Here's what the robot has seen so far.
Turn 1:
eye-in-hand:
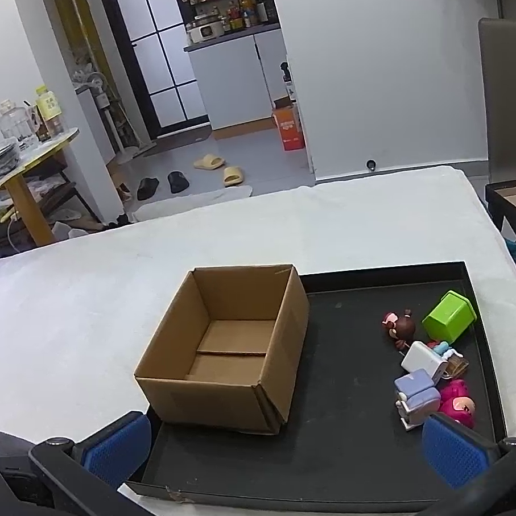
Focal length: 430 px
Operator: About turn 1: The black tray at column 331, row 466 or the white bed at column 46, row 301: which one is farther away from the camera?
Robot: The white bed.
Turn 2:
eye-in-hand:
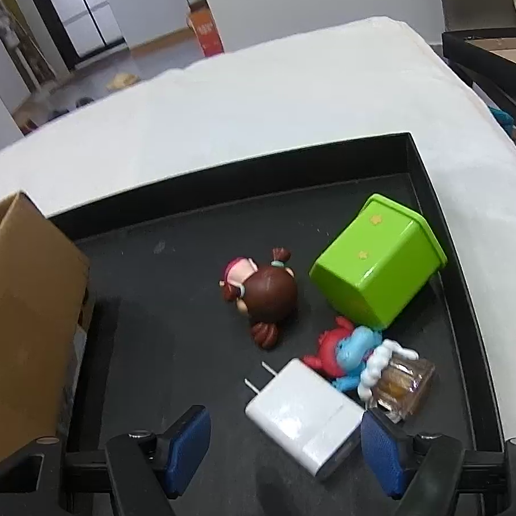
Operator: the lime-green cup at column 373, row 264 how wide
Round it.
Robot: 6 centimeters.
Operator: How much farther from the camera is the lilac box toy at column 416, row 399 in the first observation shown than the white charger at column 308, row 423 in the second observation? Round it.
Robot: 24 centimeters.
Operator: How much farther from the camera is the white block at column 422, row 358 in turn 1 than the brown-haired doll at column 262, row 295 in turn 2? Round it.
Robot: 25 centimeters.
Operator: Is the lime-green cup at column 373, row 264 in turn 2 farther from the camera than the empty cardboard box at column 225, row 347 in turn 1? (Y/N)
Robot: N.
